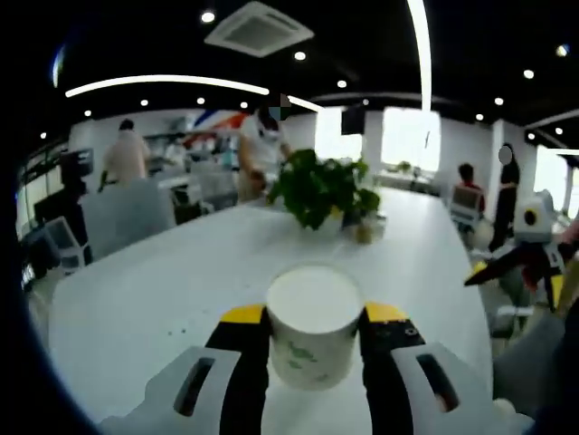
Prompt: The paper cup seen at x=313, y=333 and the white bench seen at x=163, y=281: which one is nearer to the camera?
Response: the paper cup

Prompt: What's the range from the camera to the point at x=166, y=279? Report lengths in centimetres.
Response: 42.0 centimetres

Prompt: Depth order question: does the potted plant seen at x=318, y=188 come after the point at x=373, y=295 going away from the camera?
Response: yes

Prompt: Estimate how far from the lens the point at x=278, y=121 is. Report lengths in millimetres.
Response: 1229 millimetres

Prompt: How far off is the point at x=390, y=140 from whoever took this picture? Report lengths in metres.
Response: 4.521 metres

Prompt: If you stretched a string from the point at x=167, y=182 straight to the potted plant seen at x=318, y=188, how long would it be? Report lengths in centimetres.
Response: 277.2 centimetres

